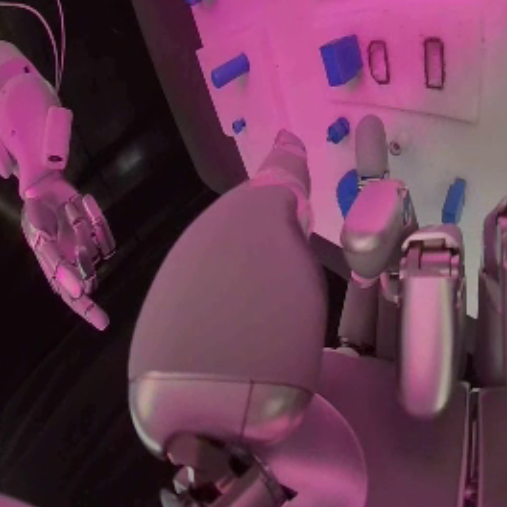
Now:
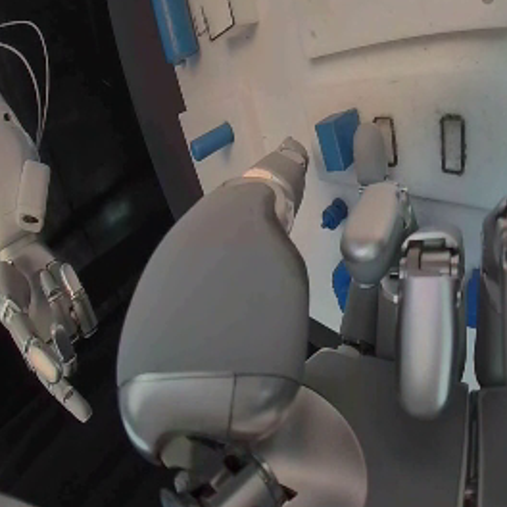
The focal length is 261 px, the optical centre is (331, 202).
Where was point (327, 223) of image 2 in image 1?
[332, 137]
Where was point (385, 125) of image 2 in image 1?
[379, 48]
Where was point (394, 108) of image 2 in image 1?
[386, 33]
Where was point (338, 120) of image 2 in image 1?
[340, 43]
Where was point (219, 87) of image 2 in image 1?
[235, 21]
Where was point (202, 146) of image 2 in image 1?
[220, 75]
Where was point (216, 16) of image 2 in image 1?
out of view
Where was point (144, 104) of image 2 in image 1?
[161, 45]
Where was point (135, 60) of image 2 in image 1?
[150, 4]
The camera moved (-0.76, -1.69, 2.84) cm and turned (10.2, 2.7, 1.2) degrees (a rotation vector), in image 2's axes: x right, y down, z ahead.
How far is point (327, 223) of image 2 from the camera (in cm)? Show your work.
Match in image 1: (332, 137)
Lens distortion: too large to triangulate
Depth by eye ~ 18.3 cm
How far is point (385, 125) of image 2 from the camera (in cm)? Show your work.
Match in image 1: (379, 48)
Lens distortion: too large to triangulate
Depth by eye ~ 13.2 cm
